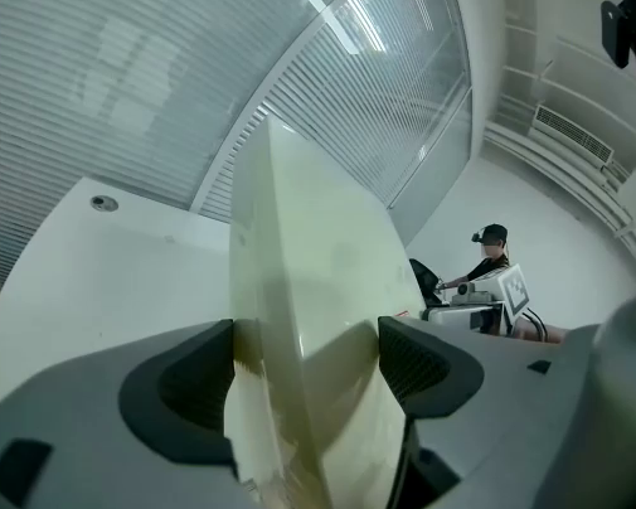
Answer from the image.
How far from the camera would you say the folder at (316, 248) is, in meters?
0.095 m

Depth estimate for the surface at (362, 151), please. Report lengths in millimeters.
769 mm

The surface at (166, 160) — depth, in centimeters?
38.2 cm

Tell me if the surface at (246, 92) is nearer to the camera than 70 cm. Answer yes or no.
yes

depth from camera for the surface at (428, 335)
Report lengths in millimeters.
63 mm

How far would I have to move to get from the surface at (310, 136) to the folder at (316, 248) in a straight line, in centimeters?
64.1 cm

